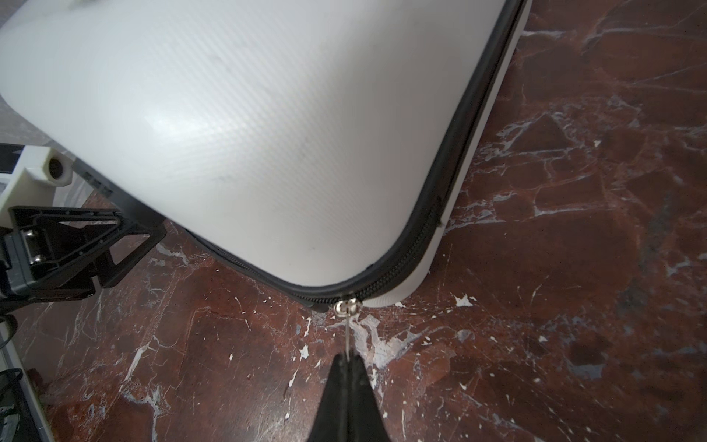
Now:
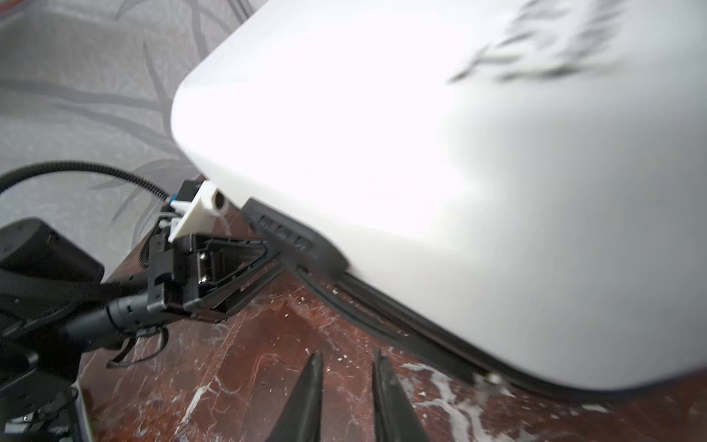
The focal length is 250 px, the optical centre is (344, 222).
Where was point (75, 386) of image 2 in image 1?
[18, 368]
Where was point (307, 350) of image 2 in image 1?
[236, 298]
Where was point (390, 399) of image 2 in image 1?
on the gripper
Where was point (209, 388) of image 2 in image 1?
[148, 347]
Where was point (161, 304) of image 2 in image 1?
moved
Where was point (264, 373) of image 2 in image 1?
[198, 325]
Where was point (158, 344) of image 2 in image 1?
[97, 317]
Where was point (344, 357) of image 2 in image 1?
[268, 299]
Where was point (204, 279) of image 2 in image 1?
moved
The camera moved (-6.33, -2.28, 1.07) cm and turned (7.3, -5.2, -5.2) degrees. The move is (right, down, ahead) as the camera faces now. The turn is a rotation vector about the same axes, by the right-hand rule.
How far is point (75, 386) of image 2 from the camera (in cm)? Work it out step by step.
Match in image 1: (18, 368)
Lens distortion: small, but non-square pixels can throw off triangulation
Estimated depth: about 37.4 cm
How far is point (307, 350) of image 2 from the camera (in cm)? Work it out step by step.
Match in image 1: (236, 298)
Lens distortion: small, but non-square pixels can throw off triangulation
Estimated depth: about 26.4 cm
